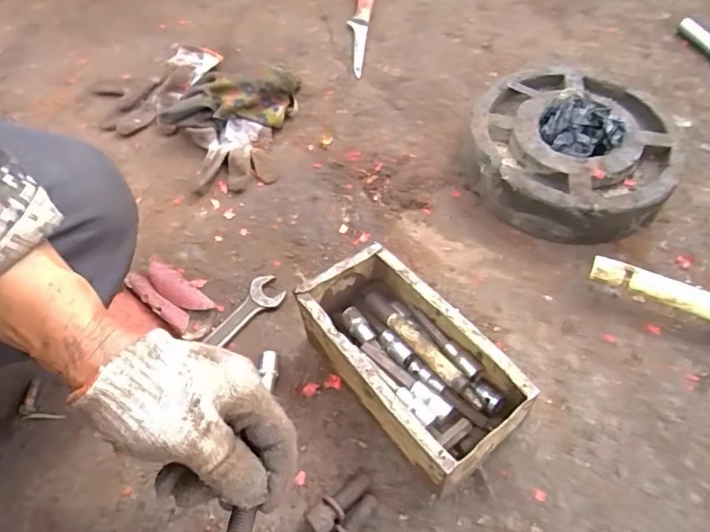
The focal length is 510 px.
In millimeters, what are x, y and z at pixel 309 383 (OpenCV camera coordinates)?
(-45, 115, 504)

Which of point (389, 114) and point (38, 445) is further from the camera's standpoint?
point (389, 114)

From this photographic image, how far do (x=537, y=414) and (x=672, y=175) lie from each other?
0.976 feet

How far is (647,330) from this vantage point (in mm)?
521

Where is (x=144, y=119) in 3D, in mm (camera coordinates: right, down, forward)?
(-296, -205, 720)

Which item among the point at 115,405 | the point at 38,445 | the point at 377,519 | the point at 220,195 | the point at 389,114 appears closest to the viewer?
the point at 115,405

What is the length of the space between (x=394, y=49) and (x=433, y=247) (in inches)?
14.67

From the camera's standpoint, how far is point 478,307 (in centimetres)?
54.5

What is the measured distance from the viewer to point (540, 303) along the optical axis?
1.782 feet

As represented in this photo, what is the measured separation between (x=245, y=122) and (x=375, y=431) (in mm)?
445

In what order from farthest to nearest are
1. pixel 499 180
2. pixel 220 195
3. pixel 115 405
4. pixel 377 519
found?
pixel 220 195
pixel 499 180
pixel 377 519
pixel 115 405

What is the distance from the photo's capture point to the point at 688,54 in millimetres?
750

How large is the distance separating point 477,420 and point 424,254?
0.21 meters

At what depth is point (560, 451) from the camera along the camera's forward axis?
1.510 feet

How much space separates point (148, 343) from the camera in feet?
1.00

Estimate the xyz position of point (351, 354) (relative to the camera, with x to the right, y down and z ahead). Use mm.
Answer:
(-3, 75, 431)

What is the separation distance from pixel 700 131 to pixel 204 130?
0.65m

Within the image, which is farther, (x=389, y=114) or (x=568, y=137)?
(x=389, y=114)

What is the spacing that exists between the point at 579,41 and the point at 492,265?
1.512 feet

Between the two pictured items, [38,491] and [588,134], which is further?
[588,134]

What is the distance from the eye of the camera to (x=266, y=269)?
58.4cm

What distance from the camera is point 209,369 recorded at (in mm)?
307

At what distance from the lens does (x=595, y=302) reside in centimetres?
54.2
